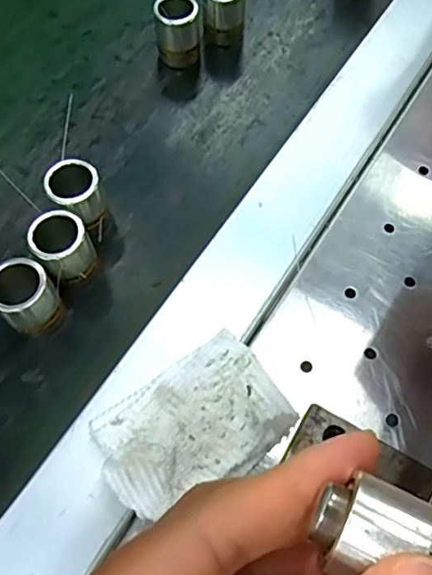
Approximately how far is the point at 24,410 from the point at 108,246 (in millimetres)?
79

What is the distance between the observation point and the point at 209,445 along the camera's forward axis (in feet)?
0.71

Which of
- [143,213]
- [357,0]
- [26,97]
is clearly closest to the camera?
[143,213]

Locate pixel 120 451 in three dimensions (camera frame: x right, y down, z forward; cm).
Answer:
(-3.3, 5.8, 20.5)

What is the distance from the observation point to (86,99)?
0.30 meters

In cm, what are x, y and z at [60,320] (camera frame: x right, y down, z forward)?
(-6.6, 1.4, 24.7)

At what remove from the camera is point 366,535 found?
0.401 ft

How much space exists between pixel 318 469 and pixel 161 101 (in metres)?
0.22

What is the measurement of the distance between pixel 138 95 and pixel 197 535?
0.23m

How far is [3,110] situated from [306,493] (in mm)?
254

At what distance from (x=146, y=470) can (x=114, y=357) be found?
58 millimetres

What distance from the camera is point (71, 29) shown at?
1.059 ft

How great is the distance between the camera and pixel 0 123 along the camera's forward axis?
0.970ft

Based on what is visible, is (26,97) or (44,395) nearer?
(44,395)

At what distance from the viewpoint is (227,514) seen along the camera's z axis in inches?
5.15

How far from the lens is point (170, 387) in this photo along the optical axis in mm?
223

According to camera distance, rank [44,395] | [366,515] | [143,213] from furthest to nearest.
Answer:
[143,213] > [44,395] > [366,515]

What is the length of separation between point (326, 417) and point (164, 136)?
162 millimetres

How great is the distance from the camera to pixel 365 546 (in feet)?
0.40

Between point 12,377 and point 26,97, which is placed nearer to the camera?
point 12,377

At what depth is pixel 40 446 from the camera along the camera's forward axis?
230 millimetres

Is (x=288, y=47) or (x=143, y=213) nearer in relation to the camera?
(x=143, y=213)

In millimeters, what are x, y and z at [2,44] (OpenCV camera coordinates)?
(-118, -135, 317)
